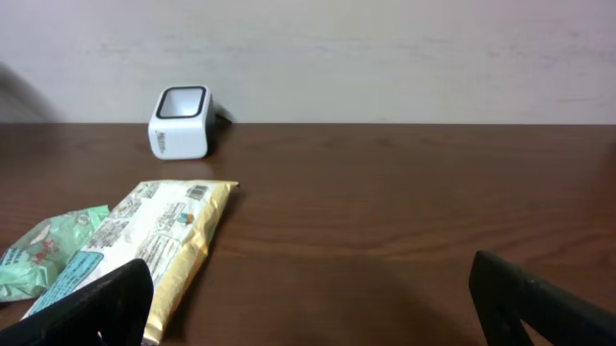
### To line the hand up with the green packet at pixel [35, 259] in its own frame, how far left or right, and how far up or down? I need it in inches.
It's 9 inches to the left and 4 inches down.

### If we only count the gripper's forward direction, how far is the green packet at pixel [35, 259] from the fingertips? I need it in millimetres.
143 millimetres.

